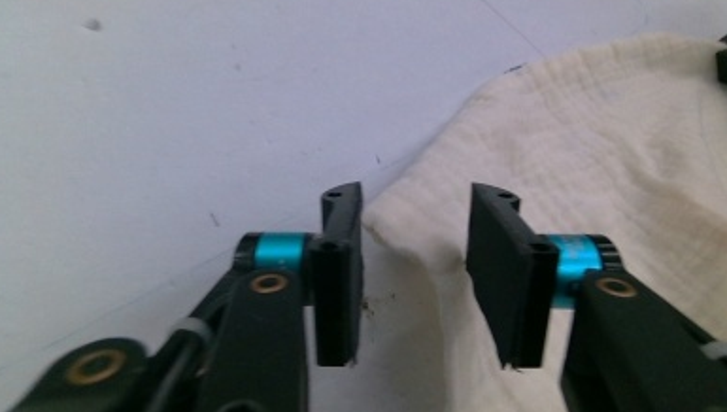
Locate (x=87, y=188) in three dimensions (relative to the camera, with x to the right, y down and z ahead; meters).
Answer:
(-0.089, -0.006, 0.135)

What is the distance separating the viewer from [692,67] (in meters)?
0.238

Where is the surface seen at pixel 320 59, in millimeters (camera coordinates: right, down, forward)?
(-20, -66, 185)

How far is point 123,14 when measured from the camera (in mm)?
174

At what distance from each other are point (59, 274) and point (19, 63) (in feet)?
0.286

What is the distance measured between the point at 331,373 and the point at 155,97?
0.119m

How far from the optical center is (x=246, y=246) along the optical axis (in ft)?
0.266

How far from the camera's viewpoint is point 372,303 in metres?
0.135

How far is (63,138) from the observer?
141mm

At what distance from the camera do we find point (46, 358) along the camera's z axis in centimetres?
11.0

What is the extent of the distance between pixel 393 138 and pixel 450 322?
79 millimetres

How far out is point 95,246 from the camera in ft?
0.414

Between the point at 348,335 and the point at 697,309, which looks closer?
the point at 348,335

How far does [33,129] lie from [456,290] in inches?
5.92

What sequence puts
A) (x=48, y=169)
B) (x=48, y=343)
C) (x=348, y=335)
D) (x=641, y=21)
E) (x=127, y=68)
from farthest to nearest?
(x=641, y=21), (x=127, y=68), (x=48, y=169), (x=48, y=343), (x=348, y=335)

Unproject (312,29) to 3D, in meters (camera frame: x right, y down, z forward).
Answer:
(-0.024, -0.084, 0.194)

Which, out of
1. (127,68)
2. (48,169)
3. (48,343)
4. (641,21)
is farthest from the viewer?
(641,21)

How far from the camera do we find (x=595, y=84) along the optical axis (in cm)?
21.1

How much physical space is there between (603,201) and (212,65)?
6.84 inches

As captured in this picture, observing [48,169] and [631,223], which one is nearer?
[48,169]

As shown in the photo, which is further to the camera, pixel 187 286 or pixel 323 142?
pixel 323 142

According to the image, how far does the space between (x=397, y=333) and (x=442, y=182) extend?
0.059 metres

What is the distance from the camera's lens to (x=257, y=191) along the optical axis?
146mm
